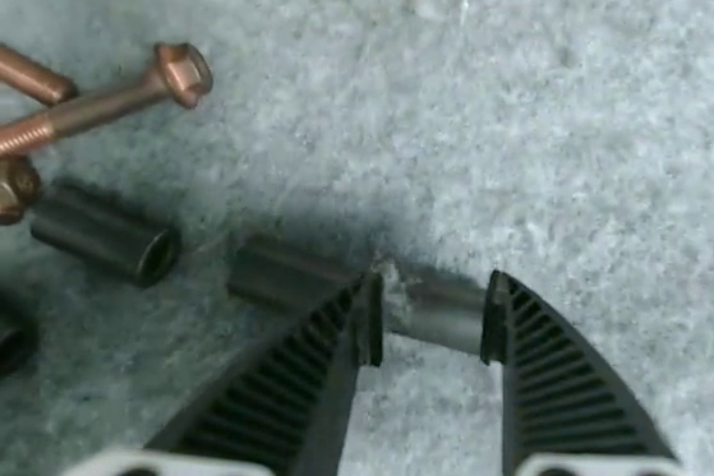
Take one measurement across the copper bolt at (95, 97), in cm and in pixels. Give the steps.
Real size ≈ 5.3 cm
Opposite edges: (32, 115), (207, 67)
Size in pixels = √((207 − 32)² + (115 − 67)²) = 181 px
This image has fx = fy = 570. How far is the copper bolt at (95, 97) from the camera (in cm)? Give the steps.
Distance from the camera = focal length × real size ÷ size in pixels = 570 × 5.3 ÷ 181 = 16.7 cm
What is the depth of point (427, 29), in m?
0.184
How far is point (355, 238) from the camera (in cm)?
16.8
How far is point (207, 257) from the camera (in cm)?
16.7
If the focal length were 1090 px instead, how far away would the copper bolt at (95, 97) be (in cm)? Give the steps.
Distance from the camera = focal length × real size ÷ size in pixels = 1090 × 5.3 ÷ 181 = 31.9 cm
